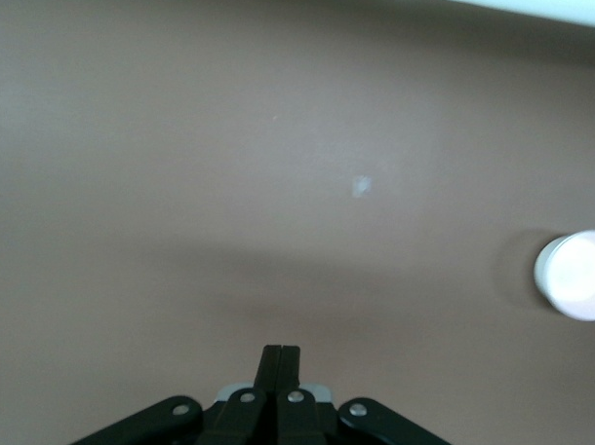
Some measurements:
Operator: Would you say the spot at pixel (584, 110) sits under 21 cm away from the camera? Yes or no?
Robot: no
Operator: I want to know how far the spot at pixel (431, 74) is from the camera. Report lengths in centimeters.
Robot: 52.5 cm
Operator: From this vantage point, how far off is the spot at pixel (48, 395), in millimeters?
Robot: 596 mm
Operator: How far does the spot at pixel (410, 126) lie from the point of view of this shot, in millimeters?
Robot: 533 mm
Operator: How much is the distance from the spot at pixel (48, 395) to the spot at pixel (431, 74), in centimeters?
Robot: 75.7 cm
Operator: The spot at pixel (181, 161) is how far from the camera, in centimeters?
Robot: 55.3 cm
